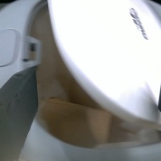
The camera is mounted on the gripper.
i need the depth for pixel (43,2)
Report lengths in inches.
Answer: ~7.9 inches
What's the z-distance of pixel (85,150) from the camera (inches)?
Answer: ~4.9 inches
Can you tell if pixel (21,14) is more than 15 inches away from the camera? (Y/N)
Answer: N
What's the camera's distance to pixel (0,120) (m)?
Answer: ~0.068 metres
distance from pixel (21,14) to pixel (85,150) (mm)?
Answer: ~133 millimetres
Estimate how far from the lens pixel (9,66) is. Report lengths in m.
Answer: ~0.148 metres
